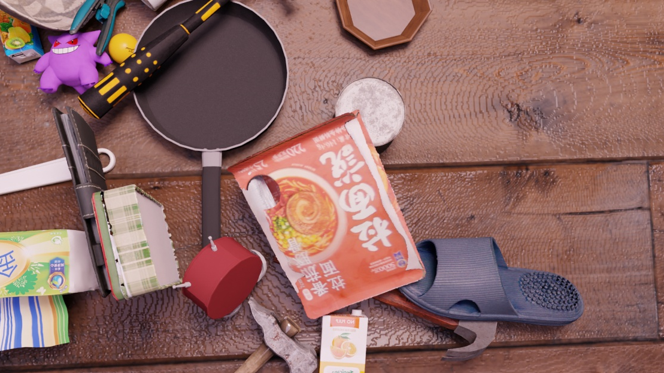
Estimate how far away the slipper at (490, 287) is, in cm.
69.4
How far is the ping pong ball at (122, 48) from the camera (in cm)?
72.8
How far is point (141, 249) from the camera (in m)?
0.611
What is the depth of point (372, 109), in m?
0.683
